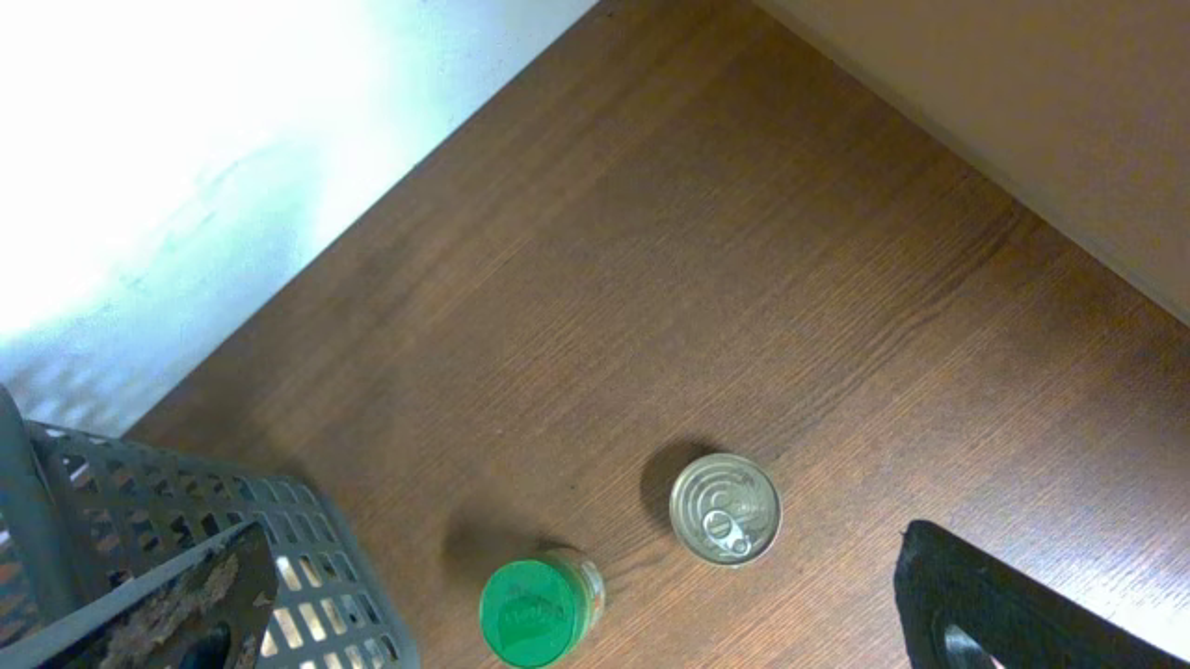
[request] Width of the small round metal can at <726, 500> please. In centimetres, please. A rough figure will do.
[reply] around 7 cm
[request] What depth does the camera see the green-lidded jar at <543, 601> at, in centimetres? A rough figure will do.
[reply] around 38 cm
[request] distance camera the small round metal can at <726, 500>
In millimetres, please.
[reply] around 418 mm
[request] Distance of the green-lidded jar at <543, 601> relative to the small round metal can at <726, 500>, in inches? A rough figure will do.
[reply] around 5 in
